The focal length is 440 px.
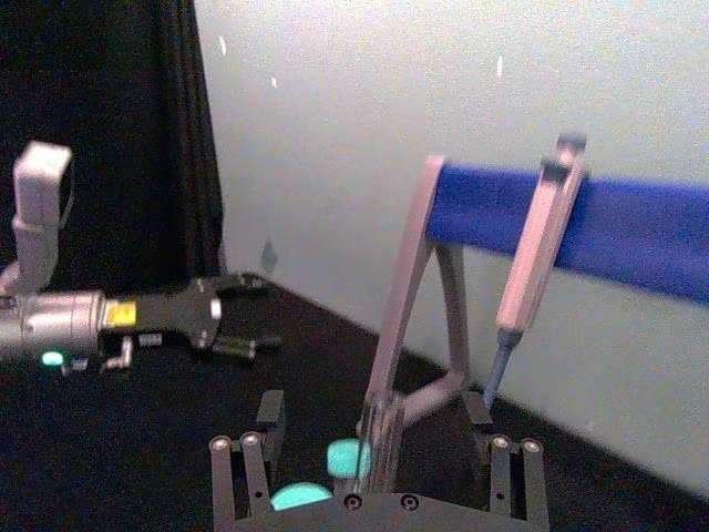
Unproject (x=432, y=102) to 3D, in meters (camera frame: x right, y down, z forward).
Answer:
(0.095, -0.194, 0.515)

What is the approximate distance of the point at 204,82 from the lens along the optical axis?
0.94 metres

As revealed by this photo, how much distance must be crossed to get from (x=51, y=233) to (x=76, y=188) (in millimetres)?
647

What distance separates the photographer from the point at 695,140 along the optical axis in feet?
1.10

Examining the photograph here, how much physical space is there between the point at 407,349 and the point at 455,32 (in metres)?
0.41

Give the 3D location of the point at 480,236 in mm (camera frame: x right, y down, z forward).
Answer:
(106, -25, 360)

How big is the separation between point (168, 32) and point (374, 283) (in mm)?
696

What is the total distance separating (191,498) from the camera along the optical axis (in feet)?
1.18

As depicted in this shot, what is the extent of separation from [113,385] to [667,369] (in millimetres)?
579

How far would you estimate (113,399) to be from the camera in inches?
19.18

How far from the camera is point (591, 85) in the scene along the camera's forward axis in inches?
15.11

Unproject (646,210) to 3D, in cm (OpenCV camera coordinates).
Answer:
(18.5, -3.5, 27.1)

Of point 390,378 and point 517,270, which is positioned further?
point 390,378

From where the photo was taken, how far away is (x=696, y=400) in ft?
1.21

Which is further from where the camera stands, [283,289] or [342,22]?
[283,289]

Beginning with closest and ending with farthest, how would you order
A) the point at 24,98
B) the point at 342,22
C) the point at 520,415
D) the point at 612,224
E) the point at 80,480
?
the point at 612,224, the point at 80,480, the point at 520,415, the point at 342,22, the point at 24,98

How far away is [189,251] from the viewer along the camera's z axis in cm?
99.9

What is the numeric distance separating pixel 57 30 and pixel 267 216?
19.43 inches

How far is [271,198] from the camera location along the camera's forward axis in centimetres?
83.8

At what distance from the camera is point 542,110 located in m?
0.42

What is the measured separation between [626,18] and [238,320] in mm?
614

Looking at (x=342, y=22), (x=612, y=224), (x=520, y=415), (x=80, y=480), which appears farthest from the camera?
(x=342, y=22)

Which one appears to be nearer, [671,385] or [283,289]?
[671,385]
